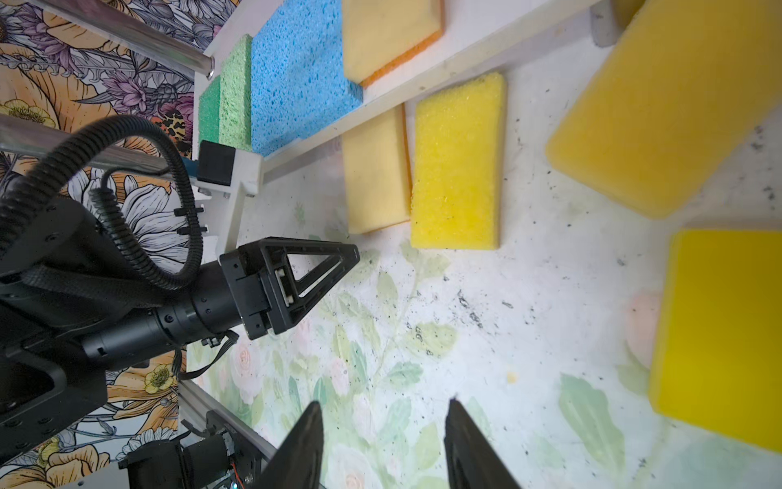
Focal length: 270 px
Q: Is the strip of image to the left of the golden yellow sponge at pixel (696, 379) wider than the strip to its right?
[A] no
[B] yes
A: [B] yes
Q: Were both items moved onto the same ray from the camera without changing their distances, which would be the occluder, the pale yellow sponge at pixel (460, 117) or the golden yellow sponge at pixel (696, 379)?
[A] the golden yellow sponge
[B] the pale yellow sponge
A: [A] the golden yellow sponge
Q: If someone at the camera is told to take the leftmost of the two, which do they pick, the pale yellow sponge at pixel (460, 117) or the golden yellow sponge at pixel (696, 379)?
[A] the golden yellow sponge
[B] the pale yellow sponge
A: [B] the pale yellow sponge
Q: Suppose someone insists the pale yellow sponge at pixel (460, 117) is not closer to the camera than the golden yellow sponge at pixel (696, 379). Are they wrong or right?
[A] wrong
[B] right
A: [B] right
Q: From the camera's view, if a tape measure were pulled out from the pale yellow sponge at pixel (460, 117) to reach the gripper, which way would it extend, left or right?
[A] left
[B] right
A: [A] left
